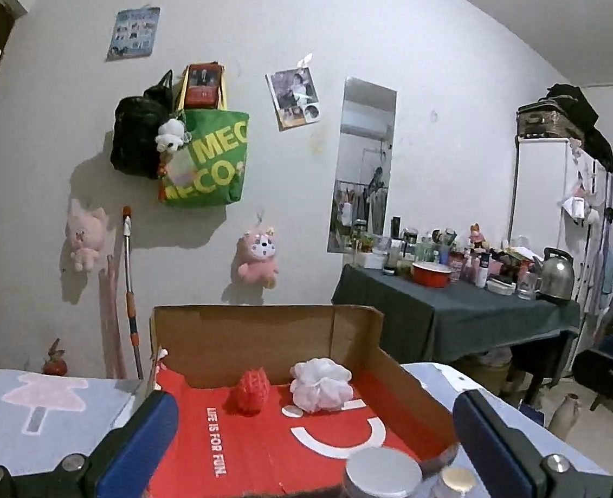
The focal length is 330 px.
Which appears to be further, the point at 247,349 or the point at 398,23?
the point at 398,23

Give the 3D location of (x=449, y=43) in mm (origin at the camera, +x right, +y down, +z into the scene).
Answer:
(849, -1303, 1630)

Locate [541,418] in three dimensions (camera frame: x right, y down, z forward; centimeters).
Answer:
(119.4, 80.2, 120.0)

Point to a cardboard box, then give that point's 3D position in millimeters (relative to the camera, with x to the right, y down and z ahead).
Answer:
[260,334], at (-71, 129, 495)

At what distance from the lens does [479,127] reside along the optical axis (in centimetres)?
177.3

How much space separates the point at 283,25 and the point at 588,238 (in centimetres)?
219.1

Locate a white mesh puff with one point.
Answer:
(321, 385)

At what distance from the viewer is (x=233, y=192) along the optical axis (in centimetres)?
123.8

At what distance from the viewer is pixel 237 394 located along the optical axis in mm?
424

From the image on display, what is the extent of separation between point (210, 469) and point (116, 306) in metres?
1.20

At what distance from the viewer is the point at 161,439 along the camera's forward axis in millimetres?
85

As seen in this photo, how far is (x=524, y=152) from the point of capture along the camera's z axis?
1.82 m

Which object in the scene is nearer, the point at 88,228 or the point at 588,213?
the point at 88,228

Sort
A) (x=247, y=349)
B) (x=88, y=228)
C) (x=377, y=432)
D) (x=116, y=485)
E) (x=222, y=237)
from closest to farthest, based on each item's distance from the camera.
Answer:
(x=116, y=485) < (x=377, y=432) < (x=247, y=349) < (x=88, y=228) < (x=222, y=237)

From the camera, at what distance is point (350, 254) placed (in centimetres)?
160.6

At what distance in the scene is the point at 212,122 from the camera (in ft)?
3.73

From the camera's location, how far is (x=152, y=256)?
1.31 meters

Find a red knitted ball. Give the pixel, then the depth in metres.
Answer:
(252,390), 0.412 metres

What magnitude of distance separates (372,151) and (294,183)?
430mm

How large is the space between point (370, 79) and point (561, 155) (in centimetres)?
123.8
